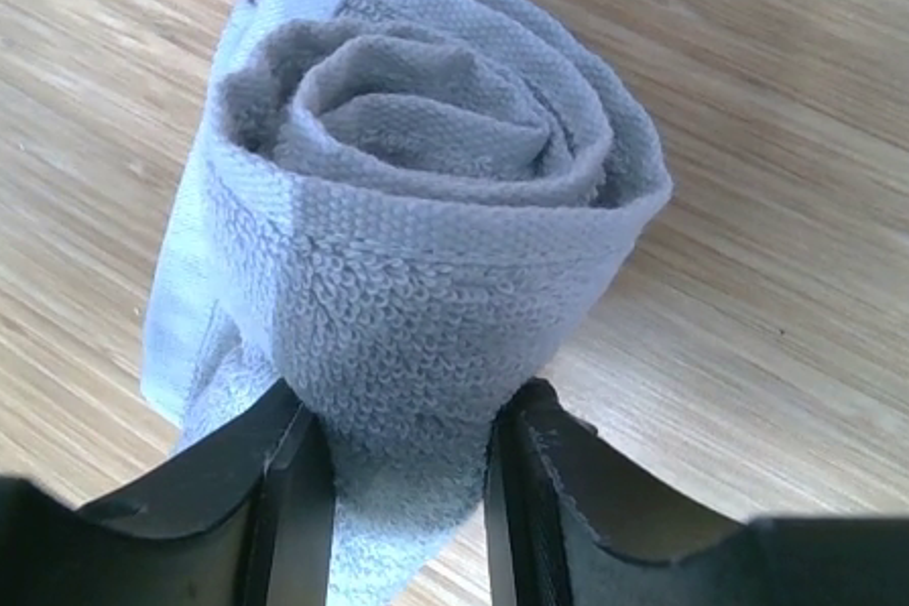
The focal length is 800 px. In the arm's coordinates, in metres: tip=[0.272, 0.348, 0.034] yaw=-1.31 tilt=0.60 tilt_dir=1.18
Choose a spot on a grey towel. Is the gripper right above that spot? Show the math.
Grey towel: pixel (419, 184)
Spot straight below the gripper: (461, 307)
Gap right in the picture ≈ 0.018 m (measured parallel to the ground, though from here the point appears left of the landing spot)
Gap up in the picture ≈ 0.051 m
Picture right, in the arm's axes = (cos(yaw), sin(yaw)) = (cos(-1.31), sin(-1.31)) = (0.258, -0.966)
Picture up, in the arm's axes = (-sin(yaw), cos(yaw)) = (0.966, 0.258)
Move = gap right × picture right + gap up × picture up = 0.018 × (0.258, -0.966) + 0.051 × (0.966, 0.258) = (0.054, -0.004) m
Target = tip + move = (0.272, 0.348) + (0.054, -0.004) = (0.326, 0.344) m
Distance to move = √(0.054² + (-0.004)²) = 0.054 m
Lined up (within 0.02 m)? 0.054 ≥ 0.02, so no
